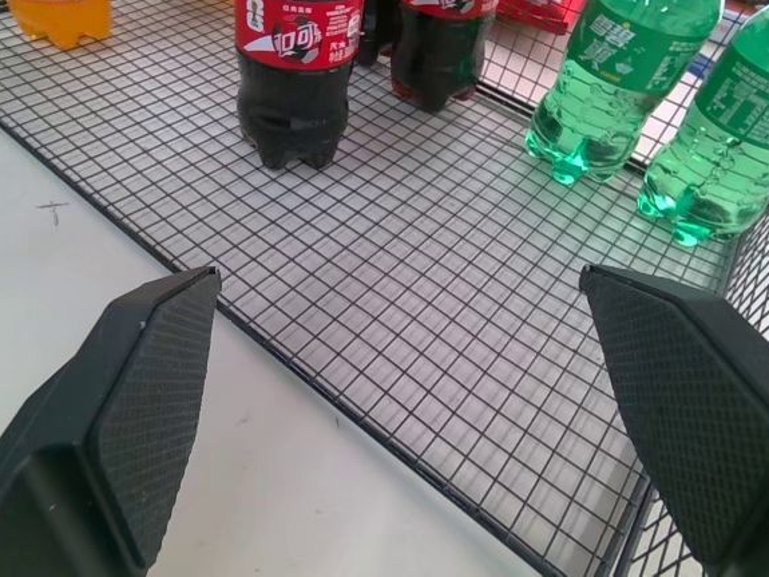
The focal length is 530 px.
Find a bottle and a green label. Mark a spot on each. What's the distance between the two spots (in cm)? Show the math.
Bottle: pixel (651, 11), depth ≈ 24.9 cm
Green label: pixel (637, 58), depth ≈ 26.1 cm
Offset across the image ≈ 1.8 cm
Depth offset = 26.1 − 24.9 = 1.2 cm
Distance = √(offset across the image² + depth offset²) = √(1.8² + 1.2²) = 2.2 cm
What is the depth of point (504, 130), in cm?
36.8
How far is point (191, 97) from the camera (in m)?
0.349
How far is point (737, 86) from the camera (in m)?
0.246
